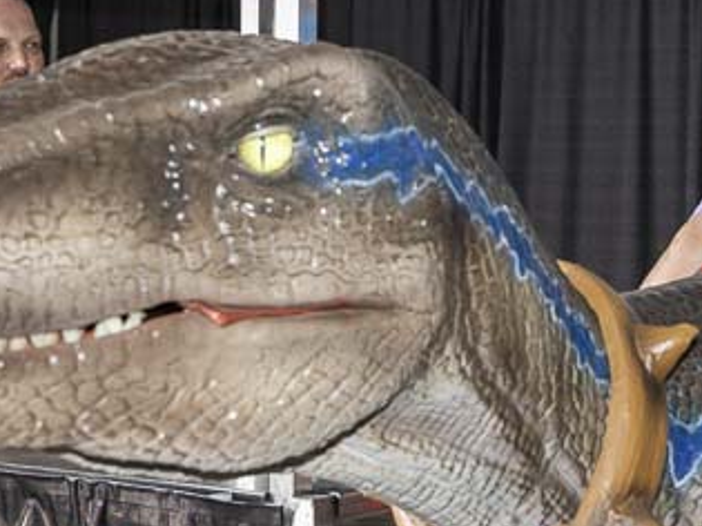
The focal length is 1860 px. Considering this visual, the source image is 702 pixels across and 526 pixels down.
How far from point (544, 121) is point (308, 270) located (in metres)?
5.40

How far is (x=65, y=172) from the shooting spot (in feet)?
3.36

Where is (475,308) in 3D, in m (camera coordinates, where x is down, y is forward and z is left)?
(0.03, 1.21, -0.08)

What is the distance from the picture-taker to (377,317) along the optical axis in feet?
3.74

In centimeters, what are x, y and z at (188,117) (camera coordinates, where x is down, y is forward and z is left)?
(-8, 107, 9)

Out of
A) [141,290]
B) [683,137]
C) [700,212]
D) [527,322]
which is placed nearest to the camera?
[141,290]

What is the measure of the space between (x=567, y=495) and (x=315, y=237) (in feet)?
1.05

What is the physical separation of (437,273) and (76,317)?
25 cm

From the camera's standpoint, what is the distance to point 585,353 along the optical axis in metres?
1.31

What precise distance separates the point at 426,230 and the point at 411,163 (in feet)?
0.14

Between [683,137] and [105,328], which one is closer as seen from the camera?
[105,328]

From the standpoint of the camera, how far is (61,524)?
2.92 metres

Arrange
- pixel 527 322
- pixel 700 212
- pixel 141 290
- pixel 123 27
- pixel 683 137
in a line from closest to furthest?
pixel 141 290, pixel 527 322, pixel 700 212, pixel 683 137, pixel 123 27

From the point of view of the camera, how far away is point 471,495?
128cm

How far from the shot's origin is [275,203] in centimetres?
109

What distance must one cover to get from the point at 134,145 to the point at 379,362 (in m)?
0.21

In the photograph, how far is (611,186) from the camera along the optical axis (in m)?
6.27

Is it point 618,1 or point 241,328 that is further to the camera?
point 618,1

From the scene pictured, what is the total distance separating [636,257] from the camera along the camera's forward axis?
20.6ft

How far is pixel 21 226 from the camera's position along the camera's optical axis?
3.30 feet

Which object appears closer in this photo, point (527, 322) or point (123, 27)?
point (527, 322)

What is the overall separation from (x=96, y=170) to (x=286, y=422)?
0.63ft

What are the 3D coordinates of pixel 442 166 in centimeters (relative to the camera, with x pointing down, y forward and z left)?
(-6, 118, -6)
